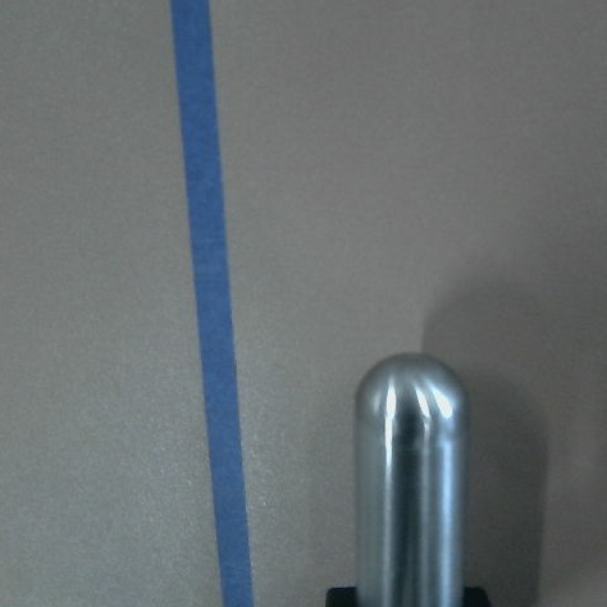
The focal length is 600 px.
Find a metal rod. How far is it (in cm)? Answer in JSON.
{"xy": [411, 409], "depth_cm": 12.2}
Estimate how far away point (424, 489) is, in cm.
12.2
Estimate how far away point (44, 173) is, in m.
0.157
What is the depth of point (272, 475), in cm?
16.2
